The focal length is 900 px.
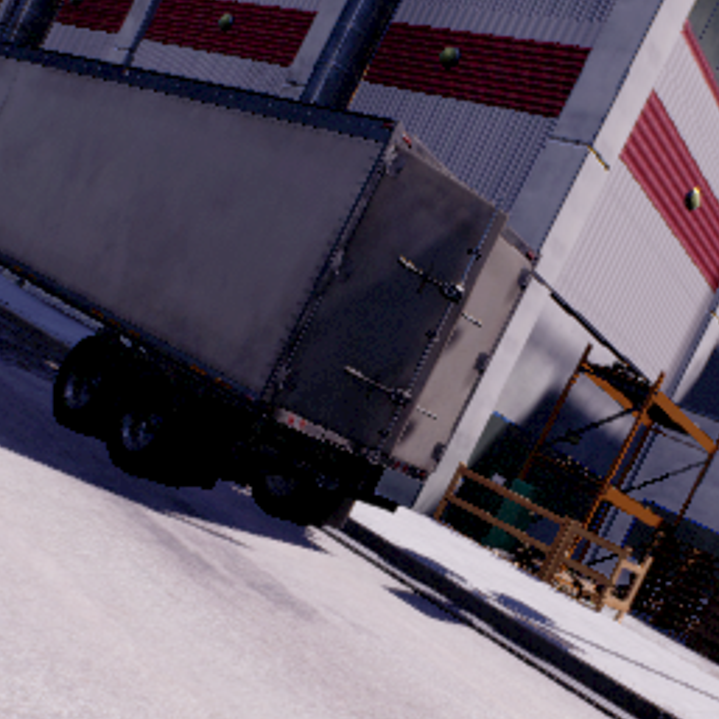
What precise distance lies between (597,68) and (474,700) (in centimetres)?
1369

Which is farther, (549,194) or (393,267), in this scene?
(549,194)

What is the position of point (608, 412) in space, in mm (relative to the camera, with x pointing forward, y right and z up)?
(20638, 5952, -1288)

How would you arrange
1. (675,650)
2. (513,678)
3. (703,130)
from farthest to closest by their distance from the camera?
1. (703,130)
2. (675,650)
3. (513,678)

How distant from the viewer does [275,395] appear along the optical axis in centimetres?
814

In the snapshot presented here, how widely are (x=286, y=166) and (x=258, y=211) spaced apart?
0.50m

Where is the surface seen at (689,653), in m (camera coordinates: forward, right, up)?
(16.14, 6.39, -5.65)

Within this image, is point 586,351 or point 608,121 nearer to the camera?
point 608,121

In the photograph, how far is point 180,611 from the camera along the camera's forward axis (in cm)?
553

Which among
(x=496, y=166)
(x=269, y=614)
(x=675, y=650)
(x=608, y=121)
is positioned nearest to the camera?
(x=269, y=614)

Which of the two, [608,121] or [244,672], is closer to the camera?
[244,672]

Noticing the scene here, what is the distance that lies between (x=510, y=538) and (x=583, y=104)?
8274 millimetres

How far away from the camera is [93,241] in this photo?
35.5 feet

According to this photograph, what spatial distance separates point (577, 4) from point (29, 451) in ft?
47.9

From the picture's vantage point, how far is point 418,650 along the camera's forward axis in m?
7.26

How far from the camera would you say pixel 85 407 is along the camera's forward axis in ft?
32.2

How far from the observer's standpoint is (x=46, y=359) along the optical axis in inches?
599

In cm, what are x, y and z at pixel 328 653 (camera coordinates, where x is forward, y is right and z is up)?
(604, -19, -204)

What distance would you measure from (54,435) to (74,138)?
14.4 feet

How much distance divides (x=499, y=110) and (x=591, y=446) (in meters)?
7.77

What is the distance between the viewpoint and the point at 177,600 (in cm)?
573

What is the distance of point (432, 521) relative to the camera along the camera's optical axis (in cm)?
1605

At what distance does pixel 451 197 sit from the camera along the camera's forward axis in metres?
8.42
